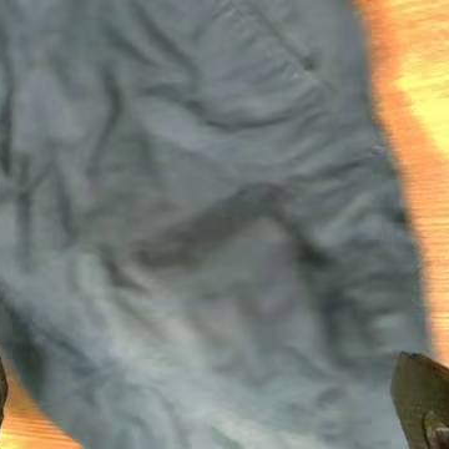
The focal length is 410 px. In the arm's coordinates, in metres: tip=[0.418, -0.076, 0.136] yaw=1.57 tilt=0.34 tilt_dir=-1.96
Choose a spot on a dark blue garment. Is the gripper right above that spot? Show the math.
Dark blue garment: pixel (105, 176)
Where the gripper would land: (290, 214)
Gap right in the picture ≈ -0.120 m
Gap up in the picture ≈ 0.013 m
Picture right, in the arm's axes = (cos(yaw), sin(yaw)) = (cos(1.57), sin(1.57)) = (0.001, 1.000)
Picture up, in the arm's axes = (-sin(yaw), cos(yaw)) = (-1.000, 0.001)
Move = gap right × picture right + gap up × picture up = -0.120 × (0.001, 1.000) + 0.013 × (-1.000, 0.001) = (-0.013, -0.120) m
New position = tip + move = (0.418, -0.076) + (-0.013, -0.120) = (0.405, -0.196) m
Distance to move = √((-0.013)² + (-0.120)²) = 0.121 m
Lined up (within 0.02 m)? 0.121 ≥ 0.02, so no
